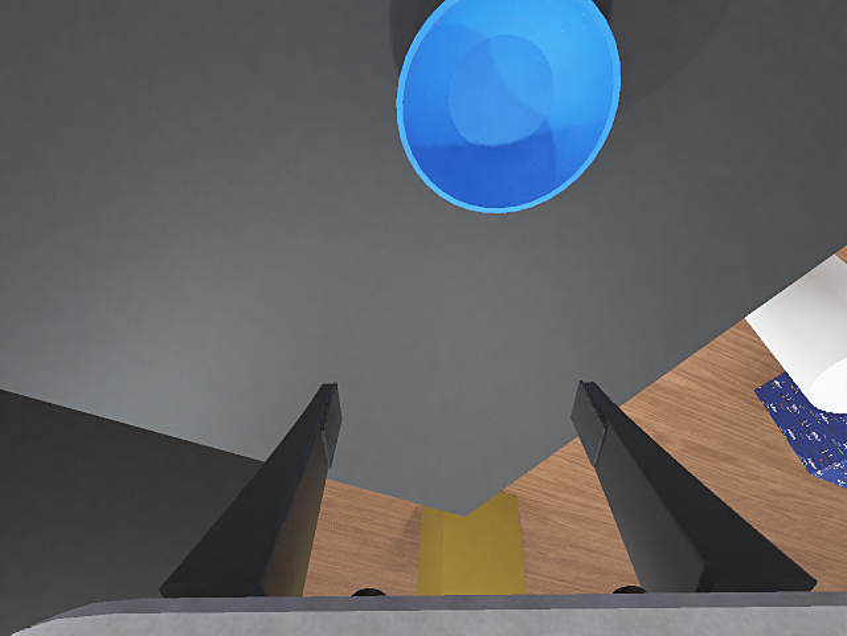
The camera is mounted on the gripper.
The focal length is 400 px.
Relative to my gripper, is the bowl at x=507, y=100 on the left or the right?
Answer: right
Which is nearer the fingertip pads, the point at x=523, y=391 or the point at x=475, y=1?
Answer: the point at x=475, y=1
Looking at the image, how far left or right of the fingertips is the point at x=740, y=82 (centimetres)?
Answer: right by 15.7 cm
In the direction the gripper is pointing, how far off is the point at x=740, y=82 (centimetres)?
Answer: 15.6 cm
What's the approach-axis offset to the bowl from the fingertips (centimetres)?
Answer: 16.3 cm
